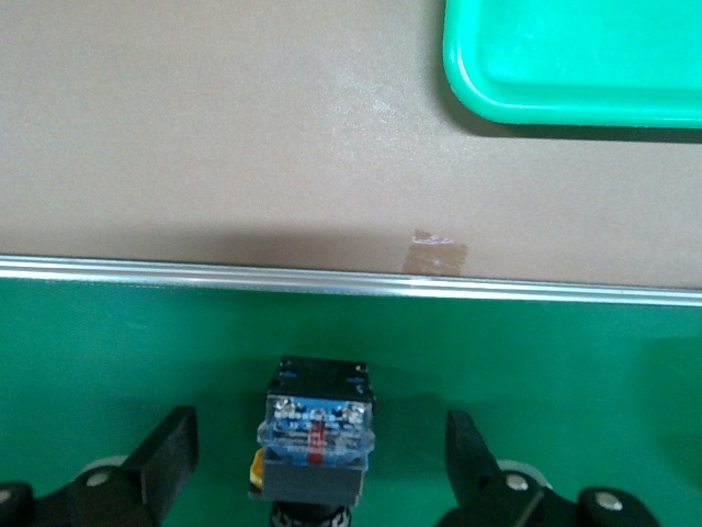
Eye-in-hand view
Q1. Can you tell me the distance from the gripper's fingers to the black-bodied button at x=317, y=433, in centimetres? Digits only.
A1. 3.8

